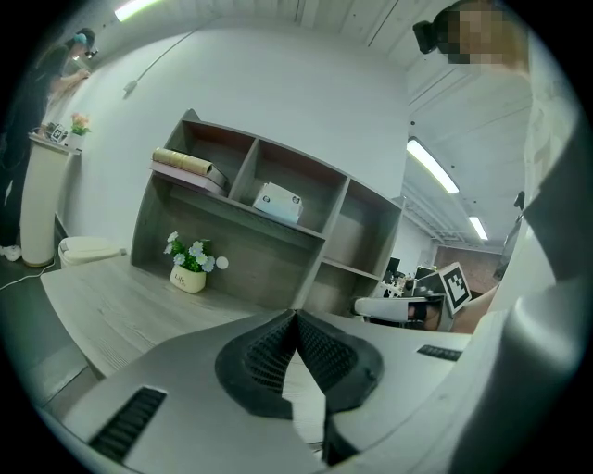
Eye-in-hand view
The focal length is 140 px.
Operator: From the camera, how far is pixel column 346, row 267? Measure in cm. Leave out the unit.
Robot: 43
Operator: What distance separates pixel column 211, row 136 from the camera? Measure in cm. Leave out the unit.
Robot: 41
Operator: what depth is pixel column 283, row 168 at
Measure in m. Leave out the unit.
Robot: 0.51
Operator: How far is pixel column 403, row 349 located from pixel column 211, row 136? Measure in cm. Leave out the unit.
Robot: 67
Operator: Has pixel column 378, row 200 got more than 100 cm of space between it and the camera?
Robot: no
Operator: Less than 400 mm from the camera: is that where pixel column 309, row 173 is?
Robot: no
